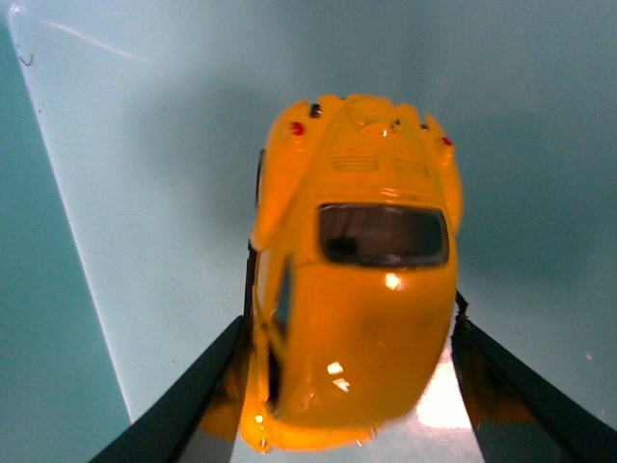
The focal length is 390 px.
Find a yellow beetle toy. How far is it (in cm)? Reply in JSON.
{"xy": [362, 261], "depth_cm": 7.1}
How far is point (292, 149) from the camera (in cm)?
7.9
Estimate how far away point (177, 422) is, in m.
0.064
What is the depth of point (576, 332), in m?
0.127
